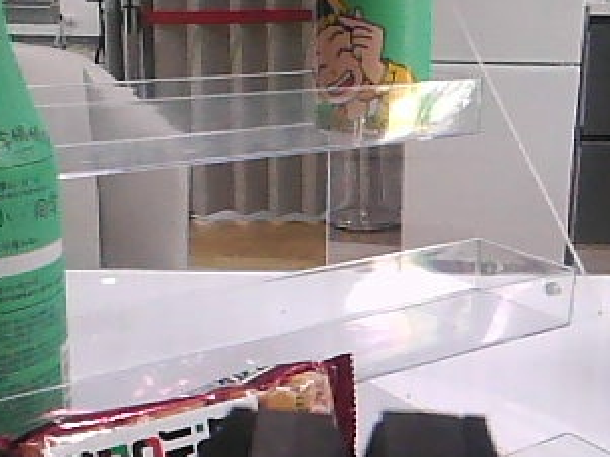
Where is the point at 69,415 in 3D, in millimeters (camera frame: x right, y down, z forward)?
(-82, 66, 351)

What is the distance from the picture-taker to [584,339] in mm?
774

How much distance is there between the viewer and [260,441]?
4.14 inches

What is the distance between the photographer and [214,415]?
362mm

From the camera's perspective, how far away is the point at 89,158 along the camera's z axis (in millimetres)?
442

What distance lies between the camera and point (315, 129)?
0.50m

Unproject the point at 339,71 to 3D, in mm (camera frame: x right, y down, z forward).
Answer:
(18, -84, 529)

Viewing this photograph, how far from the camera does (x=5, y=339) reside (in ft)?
1.19

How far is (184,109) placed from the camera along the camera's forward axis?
0.46 meters

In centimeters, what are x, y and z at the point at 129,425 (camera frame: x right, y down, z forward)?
(-6.1, 6.9, 34.7)

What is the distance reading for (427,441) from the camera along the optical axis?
10.4cm

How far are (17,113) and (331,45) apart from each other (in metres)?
0.21

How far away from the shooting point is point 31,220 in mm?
360
